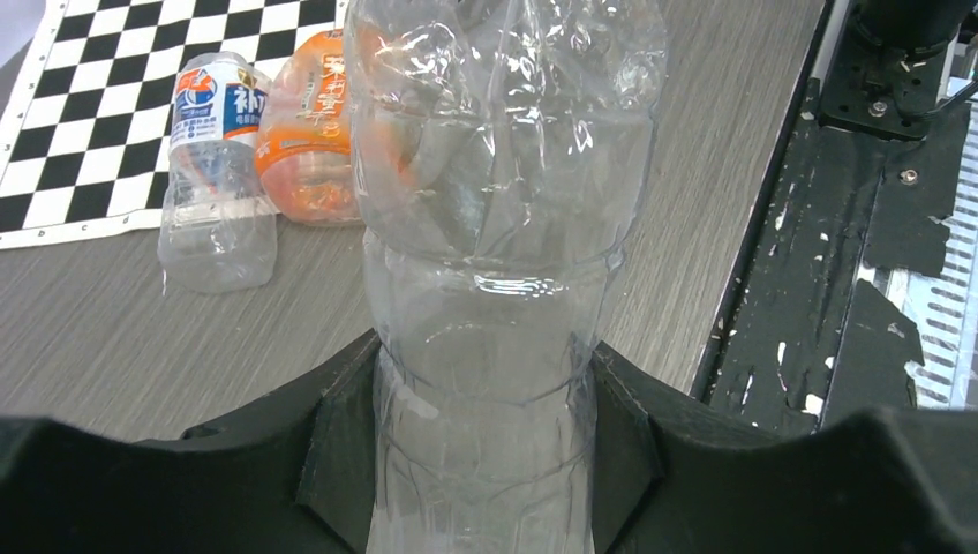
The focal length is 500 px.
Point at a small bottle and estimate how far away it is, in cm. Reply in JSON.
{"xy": [218, 241], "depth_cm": 32.0}
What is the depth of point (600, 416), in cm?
10.9
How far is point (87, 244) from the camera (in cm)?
39.7
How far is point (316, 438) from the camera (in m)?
0.083
